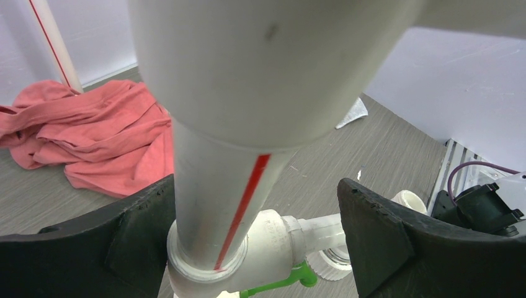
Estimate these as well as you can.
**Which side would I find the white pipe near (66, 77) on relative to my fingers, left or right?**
left

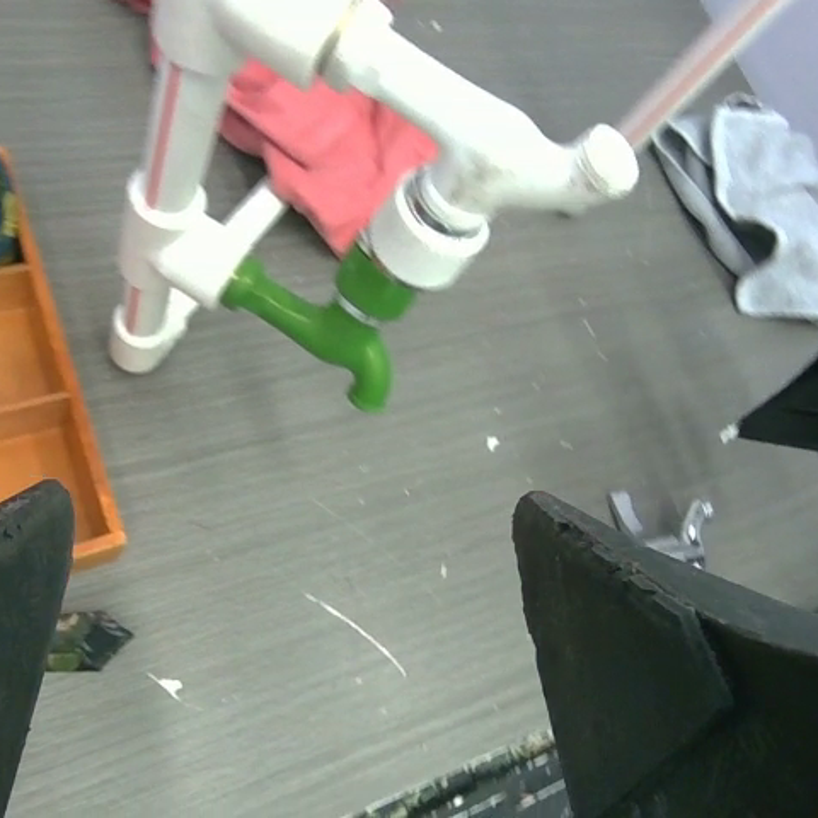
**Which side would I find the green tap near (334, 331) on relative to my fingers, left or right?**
right

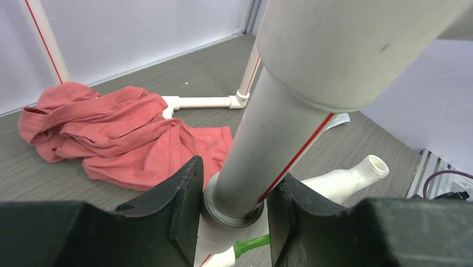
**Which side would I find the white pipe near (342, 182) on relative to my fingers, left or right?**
right

